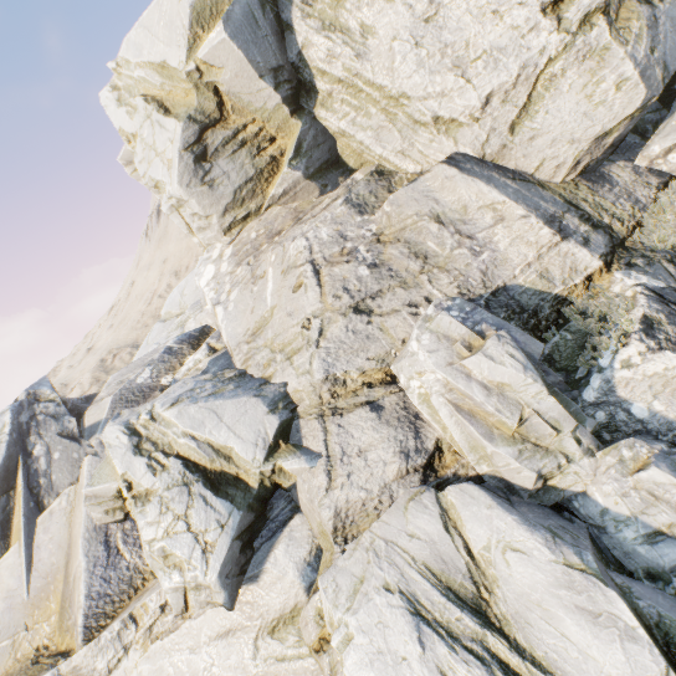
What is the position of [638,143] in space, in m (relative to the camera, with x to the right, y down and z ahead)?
(8.66, -5.60, 11.38)

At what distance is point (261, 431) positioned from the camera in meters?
9.41

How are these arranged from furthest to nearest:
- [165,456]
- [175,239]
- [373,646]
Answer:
[175,239]
[165,456]
[373,646]

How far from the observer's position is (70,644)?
911 cm

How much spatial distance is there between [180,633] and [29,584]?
5.42m

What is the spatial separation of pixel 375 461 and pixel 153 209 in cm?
6389

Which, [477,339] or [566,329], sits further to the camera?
[566,329]

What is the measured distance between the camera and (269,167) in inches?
586

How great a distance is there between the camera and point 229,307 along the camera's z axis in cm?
1350

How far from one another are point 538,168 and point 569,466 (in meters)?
8.38

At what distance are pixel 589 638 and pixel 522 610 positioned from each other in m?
0.89

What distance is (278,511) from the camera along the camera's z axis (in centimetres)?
907

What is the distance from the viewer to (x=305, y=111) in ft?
45.2

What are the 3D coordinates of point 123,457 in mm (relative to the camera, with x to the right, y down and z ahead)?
(-5242, 2945, 9798)

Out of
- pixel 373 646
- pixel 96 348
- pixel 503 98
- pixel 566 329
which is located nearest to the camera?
pixel 373 646

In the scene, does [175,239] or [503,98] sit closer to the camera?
[503,98]

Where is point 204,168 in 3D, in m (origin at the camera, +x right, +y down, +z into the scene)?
(-4.76, -6.04, 14.37)

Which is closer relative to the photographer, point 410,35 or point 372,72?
point 410,35

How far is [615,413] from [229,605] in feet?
28.3

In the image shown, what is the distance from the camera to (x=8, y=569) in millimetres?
11076

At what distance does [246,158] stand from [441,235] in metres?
8.16

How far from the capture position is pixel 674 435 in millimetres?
7126

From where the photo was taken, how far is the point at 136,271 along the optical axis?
57509mm
